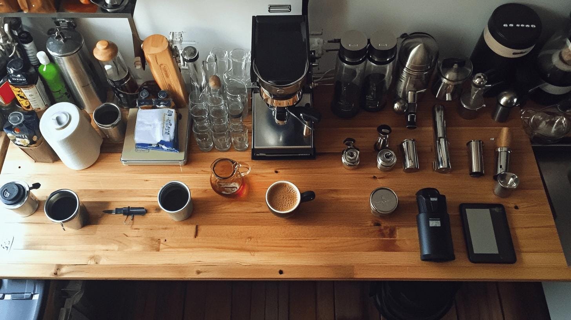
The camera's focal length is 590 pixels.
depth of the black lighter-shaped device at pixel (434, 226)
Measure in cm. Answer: 137.5
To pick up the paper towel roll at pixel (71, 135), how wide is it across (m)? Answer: 0.107
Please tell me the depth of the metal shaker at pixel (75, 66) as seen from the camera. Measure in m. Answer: 1.452
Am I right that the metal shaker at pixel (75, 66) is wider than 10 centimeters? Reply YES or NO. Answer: NO
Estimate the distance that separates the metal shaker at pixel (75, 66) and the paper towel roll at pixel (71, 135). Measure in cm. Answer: 18.1
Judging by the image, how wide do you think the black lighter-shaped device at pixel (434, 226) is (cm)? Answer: 7.4
